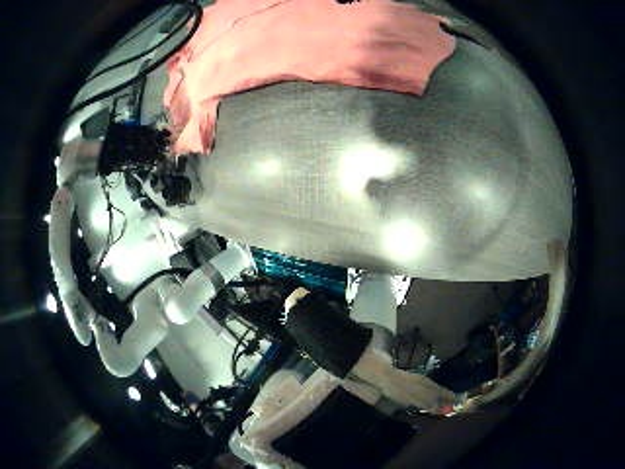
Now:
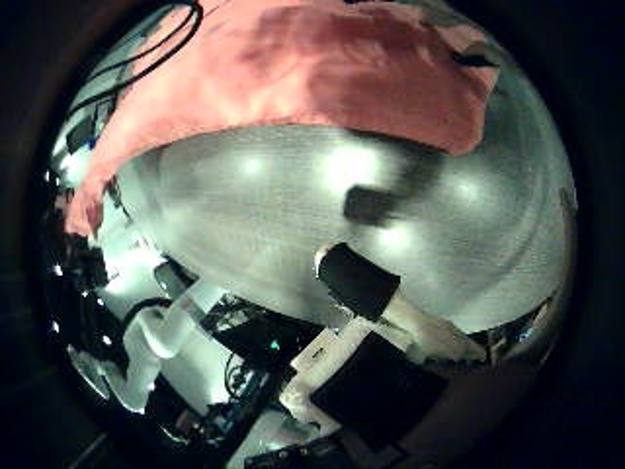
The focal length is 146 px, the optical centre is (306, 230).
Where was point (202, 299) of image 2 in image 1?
[224, 269]
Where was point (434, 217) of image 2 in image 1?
[418, 150]
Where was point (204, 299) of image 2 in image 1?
[227, 268]
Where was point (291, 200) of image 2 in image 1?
[330, 145]
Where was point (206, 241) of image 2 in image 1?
[249, 193]
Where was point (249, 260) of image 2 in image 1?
[288, 202]
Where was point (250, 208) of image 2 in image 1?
[299, 154]
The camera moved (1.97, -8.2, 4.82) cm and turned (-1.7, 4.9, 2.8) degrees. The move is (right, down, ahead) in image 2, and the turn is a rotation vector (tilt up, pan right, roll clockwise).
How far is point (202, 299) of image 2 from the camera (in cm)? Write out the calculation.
Same point in image 1: (224, 269)
Lens distortion: too large to triangulate
Depth ~ 34.9 cm
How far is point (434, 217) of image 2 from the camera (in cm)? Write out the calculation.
Same point in image 1: (418, 150)
Lens distortion: too large to triangulate
Depth ~ 7.3 cm
